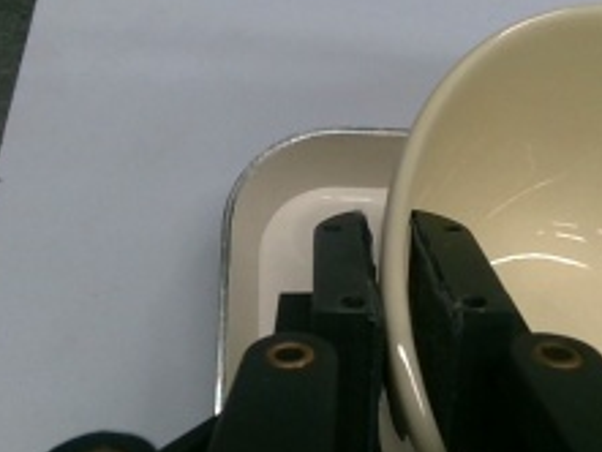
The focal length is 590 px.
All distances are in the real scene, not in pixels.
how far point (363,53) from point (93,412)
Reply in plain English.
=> Point (363,53) and point (93,412) are 135 mm apart.
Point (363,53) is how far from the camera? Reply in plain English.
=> The camera's distance to point (363,53) comes out to 196 mm.
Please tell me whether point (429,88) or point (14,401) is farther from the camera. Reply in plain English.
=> Ranking point (429,88) and point (14,401) by depth, the farther comes out as point (429,88).
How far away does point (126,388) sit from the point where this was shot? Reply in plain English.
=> The depth of point (126,388) is 140 mm.
